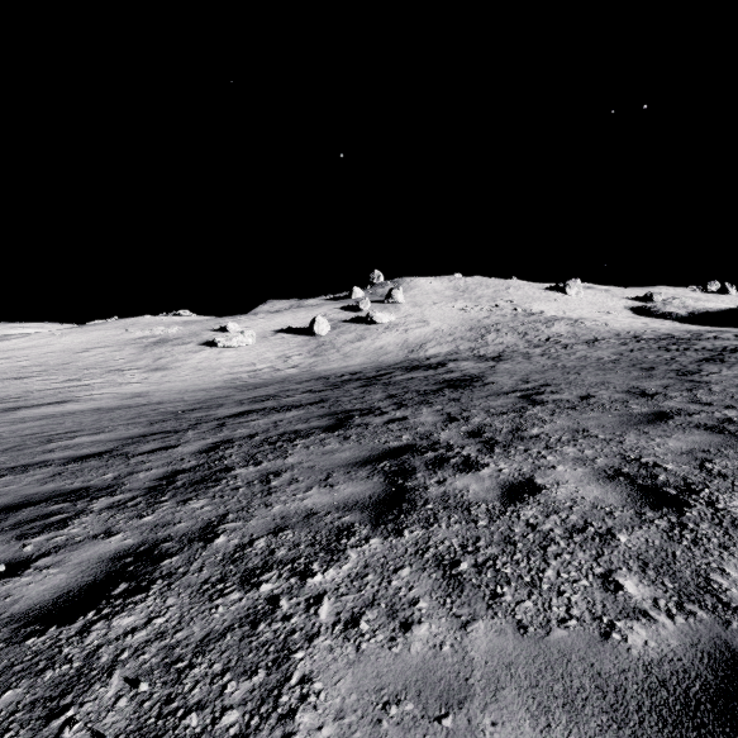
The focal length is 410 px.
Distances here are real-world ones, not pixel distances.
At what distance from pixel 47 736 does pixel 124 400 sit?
20.1m

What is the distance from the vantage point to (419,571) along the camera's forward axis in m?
2.45

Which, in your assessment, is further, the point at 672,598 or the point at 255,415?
the point at 255,415

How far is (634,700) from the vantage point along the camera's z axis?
1.49 m

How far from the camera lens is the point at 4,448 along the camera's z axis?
27.0ft

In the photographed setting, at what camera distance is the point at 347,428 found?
728cm

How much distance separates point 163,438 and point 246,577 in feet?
20.5

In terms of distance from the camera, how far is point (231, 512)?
366 centimetres

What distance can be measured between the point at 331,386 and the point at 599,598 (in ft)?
48.3

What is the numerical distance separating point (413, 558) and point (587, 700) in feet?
3.99

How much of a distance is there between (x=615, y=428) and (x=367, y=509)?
4.03 m

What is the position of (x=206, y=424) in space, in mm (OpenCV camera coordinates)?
(-3690, 1268, 9211)

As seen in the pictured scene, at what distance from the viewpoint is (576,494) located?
344 centimetres

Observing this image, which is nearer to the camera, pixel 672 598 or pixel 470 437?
pixel 672 598

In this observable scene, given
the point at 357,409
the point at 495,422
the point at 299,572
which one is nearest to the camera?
the point at 299,572

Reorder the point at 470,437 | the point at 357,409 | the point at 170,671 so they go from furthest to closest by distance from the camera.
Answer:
the point at 357,409, the point at 470,437, the point at 170,671

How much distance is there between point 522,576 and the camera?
232cm

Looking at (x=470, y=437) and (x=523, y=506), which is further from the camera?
(x=470, y=437)

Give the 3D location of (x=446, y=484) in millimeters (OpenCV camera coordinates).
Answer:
(750, 1120, 3952)

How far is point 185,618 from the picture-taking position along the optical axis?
217 cm

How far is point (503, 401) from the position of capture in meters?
8.74

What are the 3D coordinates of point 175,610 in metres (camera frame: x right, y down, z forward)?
(-1.07, 1.34, 2.25)

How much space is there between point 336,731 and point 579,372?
13.7 meters
